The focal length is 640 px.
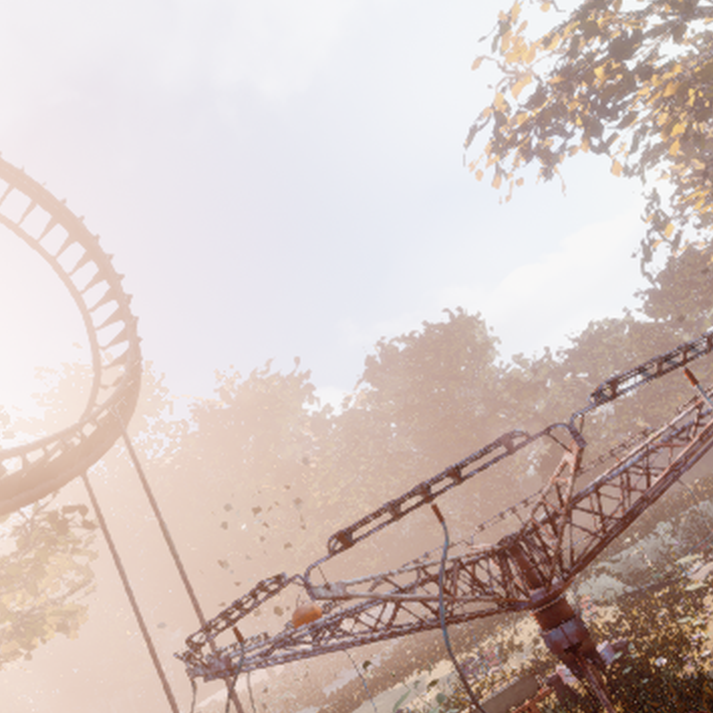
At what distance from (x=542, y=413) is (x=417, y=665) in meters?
44.4

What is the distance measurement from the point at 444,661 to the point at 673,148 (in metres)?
29.7

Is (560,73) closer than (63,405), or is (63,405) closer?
(560,73)

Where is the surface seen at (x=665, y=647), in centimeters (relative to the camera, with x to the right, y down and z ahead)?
(583, 555, 1170)

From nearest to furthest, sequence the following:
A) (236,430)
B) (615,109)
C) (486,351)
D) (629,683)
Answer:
(629,683) < (615,109) < (486,351) < (236,430)

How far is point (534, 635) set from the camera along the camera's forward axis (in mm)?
20832

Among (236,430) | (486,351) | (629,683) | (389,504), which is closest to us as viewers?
(389,504)

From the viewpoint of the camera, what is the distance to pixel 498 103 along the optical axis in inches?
1264

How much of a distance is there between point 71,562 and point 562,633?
1041 inches

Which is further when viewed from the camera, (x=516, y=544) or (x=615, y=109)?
(x=615, y=109)

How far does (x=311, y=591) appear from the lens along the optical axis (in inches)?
213

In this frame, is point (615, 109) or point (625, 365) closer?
point (615, 109)

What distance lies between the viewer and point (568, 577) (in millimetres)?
8701

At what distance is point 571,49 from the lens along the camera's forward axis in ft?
101

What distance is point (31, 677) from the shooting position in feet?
250

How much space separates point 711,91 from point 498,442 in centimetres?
3269

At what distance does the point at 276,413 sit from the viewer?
252ft

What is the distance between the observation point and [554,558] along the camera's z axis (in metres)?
7.45

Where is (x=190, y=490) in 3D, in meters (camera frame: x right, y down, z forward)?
(-17.23, 14.26, 65.77)

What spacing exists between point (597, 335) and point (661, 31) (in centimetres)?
4570

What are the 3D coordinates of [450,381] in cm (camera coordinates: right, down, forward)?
(979, 306, 6745)

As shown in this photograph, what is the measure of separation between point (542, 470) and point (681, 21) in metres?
31.2

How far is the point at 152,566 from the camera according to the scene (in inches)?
2543
